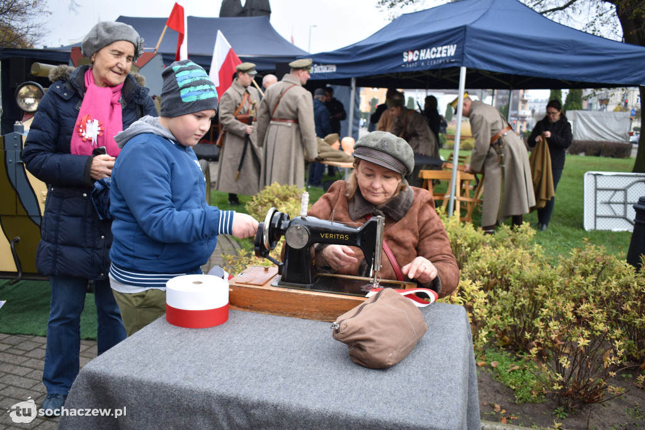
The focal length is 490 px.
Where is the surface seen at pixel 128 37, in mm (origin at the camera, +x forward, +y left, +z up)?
(2377, 940, 858)

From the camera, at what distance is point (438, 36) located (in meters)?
6.09

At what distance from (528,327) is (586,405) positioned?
0.69 meters

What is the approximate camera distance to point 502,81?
9.48 meters

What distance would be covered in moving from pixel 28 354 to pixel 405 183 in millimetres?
2801

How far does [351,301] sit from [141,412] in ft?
2.45

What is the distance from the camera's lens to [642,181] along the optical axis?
7.45 m

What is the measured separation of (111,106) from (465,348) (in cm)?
199

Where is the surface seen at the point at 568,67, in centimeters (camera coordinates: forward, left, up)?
(607, -304, 183)

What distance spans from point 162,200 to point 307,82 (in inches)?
456

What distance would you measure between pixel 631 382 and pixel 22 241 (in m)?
4.30

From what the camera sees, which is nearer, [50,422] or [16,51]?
[50,422]

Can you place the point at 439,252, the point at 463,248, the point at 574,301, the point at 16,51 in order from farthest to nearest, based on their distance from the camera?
1. the point at 16,51
2. the point at 463,248
3. the point at 574,301
4. the point at 439,252

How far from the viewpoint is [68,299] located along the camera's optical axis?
2.46m

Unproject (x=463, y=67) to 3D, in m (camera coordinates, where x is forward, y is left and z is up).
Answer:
(5.87, -1.68, 1.76)

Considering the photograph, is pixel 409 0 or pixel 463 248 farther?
pixel 409 0

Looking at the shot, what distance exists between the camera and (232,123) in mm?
7500

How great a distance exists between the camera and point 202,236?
67.7 inches

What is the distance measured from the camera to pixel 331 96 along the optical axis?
37.1ft

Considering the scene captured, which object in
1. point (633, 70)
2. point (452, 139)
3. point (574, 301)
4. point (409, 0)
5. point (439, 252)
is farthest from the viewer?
point (452, 139)

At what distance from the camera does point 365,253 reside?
1.87 m

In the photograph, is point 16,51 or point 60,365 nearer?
point 60,365

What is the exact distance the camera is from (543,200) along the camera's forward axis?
7234mm
